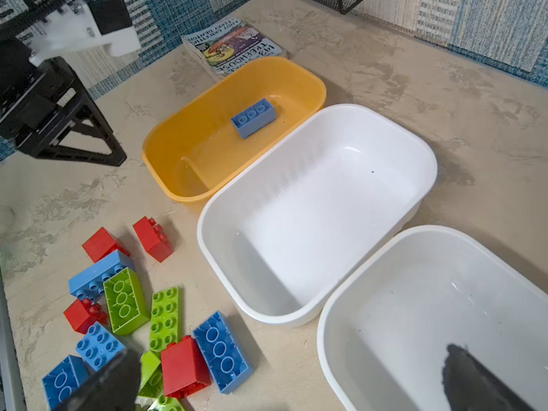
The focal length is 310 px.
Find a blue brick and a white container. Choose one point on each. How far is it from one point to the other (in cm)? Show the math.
Blue brick: pixel (230, 367), depth ≈ 29.9 cm
White container: pixel (304, 215), depth ≈ 38.6 cm
Gap in the image plane ≈ 15.0 cm
Depth gap = 38.6 - 29.9 = 8.7 cm
Total distance = √(gap in the image plane² + depth gap²) = √(15.0² + 8.7²) = 17.3 cm
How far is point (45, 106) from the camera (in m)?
0.256
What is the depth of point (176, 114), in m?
0.447
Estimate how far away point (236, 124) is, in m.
0.482
